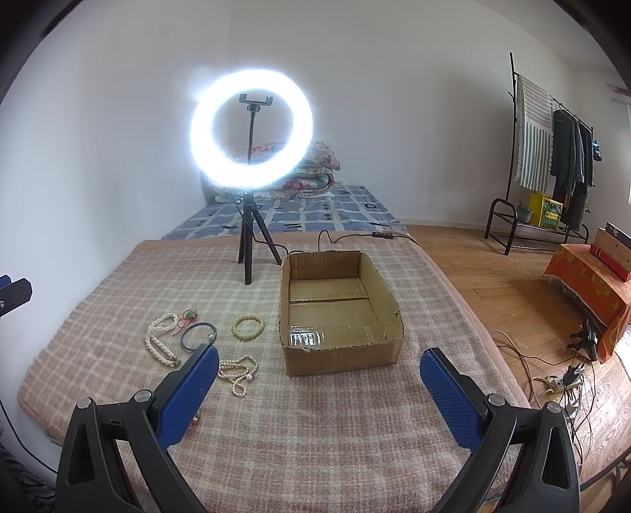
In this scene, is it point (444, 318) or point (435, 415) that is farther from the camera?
point (444, 318)

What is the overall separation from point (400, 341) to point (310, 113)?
44.7 centimetres

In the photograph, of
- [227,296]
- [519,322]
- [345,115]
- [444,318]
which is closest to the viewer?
[444,318]

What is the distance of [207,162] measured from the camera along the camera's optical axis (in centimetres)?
44.9

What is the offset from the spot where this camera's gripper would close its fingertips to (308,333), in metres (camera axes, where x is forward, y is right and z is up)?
(0.258, -0.016, -0.058)

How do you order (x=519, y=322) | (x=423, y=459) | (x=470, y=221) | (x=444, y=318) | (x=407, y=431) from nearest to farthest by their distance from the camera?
(x=423, y=459) < (x=407, y=431) < (x=444, y=318) < (x=519, y=322) < (x=470, y=221)

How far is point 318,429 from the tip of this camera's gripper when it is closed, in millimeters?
192

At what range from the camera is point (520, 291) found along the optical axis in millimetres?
1031

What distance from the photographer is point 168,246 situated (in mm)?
728

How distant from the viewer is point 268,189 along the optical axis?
1303 mm

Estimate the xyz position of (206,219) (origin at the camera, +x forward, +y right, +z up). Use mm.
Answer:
(1062, -533, 269)

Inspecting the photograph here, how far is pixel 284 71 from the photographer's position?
1.292 m

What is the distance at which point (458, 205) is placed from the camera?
1803mm

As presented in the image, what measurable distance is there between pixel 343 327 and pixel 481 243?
5.878 ft

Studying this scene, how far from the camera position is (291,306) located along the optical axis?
0.448m

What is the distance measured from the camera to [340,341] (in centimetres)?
37.0

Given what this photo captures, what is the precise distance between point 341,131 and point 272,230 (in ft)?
3.801

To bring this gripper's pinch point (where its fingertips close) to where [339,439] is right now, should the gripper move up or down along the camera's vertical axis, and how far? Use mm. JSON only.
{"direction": "down", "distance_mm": 156}

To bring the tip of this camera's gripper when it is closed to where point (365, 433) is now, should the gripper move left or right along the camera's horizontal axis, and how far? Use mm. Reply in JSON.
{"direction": "right", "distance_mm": 57}

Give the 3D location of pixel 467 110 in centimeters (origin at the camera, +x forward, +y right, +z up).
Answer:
(135.2, 122.7, 134.2)

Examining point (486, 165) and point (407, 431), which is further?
point (486, 165)

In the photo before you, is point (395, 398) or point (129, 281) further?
point (129, 281)

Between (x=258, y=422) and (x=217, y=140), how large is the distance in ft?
5.374

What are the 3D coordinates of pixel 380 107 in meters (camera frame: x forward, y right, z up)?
(1.433, 0.468, 1.234)

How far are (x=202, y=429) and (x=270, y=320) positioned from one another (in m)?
0.228

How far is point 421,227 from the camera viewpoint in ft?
6.067

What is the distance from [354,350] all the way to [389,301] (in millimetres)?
124
